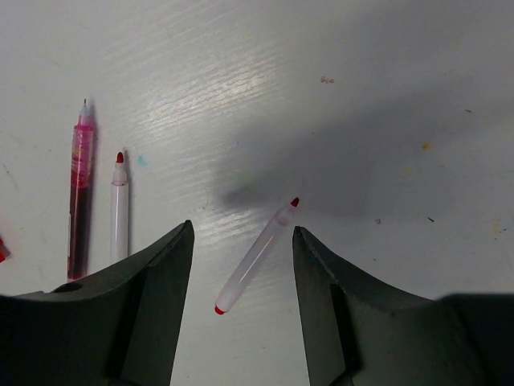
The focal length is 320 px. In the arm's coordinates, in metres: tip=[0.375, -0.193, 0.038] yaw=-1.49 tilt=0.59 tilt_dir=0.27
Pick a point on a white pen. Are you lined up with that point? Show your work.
White pen: at (271, 233)
Where the gripper would land: (250, 215)
Offset right in the image ≈ 0.011 m
Offset up in the image ≈ -0.011 m
Image right, in the arm's axes = (cos(yaw), sin(yaw)) = (cos(-1.49), sin(-1.49)) = (0.081, -0.997)
Image up, in the arm's axes = (-sin(yaw), cos(yaw)) = (0.997, 0.081)
Move = offset right × image right + offset up × image up = 0.011 × (0.081, -0.997) + (-0.011) × (0.997, 0.081) = (-0.010, -0.012) m
Goal = tip + move = (0.375, -0.193) + (-0.010, -0.012) = (0.365, -0.205) m
Length of the move = √((-0.010)² + (-0.012)²) = 0.016 m
Lined up (within 0.02 m)? 0.016 < 0.02, so yes
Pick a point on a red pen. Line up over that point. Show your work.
Red pen: at (83, 132)
Where the gripper would land: (250, 215)
Offset right in the image ≈ -0.088 m
Offset up in the image ≈ 0.043 m
Image right, in the arm's axes = (cos(yaw), sin(yaw)) = (cos(-1.49), sin(-1.49)) = (0.081, -0.997)
Image up, in the arm's axes = (-sin(yaw), cos(yaw)) = (0.997, 0.081)
Move = offset right × image right + offset up × image up = -0.088 × (0.081, -0.997) + 0.043 × (0.997, 0.081) = (0.036, 0.091) m
Goal = tip + move = (0.375, -0.193) + (0.036, 0.091) = (0.411, -0.102) m
Length of the move = √(0.036² + 0.091²) = 0.098 m
Lined up to begin with (within 0.02 m)? 0.098 ≥ 0.02, so no
